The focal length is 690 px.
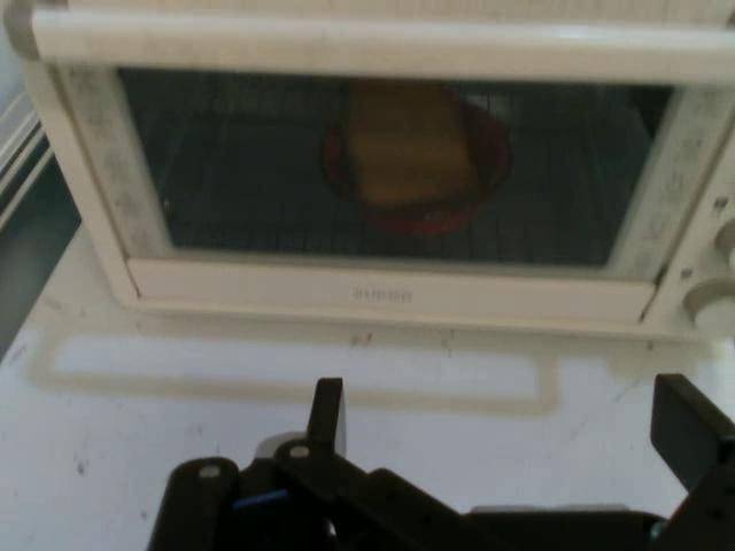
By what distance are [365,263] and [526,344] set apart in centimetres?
13.3

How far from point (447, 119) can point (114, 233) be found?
23.0cm

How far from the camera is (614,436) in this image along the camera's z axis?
0.450 meters

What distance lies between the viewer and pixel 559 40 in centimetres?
33.4

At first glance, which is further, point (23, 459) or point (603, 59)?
point (23, 459)

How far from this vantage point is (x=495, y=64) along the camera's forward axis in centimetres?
34.2

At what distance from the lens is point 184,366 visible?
495mm

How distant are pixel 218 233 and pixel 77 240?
0.624 ft

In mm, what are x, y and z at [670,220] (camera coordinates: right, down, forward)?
(182, -32, 423)

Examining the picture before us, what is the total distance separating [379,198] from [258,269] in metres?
0.098

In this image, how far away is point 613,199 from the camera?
1.387ft

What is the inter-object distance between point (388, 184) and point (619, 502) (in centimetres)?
23.9

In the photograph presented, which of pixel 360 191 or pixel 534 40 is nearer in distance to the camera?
pixel 534 40

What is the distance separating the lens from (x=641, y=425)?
17.96 inches

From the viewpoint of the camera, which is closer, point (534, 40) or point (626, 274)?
point (534, 40)

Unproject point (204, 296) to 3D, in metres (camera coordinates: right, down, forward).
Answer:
(-0.116, 0.016, 0.496)

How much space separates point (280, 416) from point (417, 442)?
0.304 ft

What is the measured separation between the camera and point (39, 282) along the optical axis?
0.591 m

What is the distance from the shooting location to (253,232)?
465mm

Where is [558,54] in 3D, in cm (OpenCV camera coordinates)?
(9.1, -10.6, 33.6)

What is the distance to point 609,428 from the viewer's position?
0.455 m
